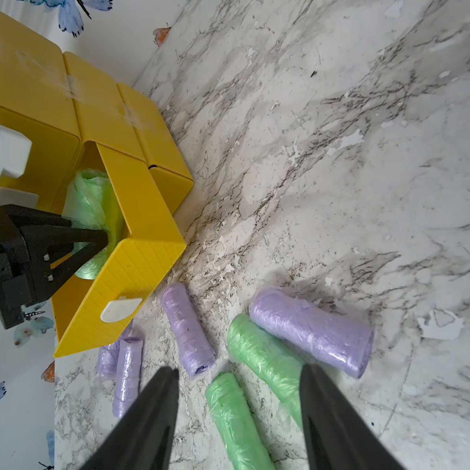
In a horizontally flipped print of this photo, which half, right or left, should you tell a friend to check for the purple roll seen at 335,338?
Left
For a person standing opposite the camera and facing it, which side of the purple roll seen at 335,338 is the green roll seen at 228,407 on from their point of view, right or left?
Right
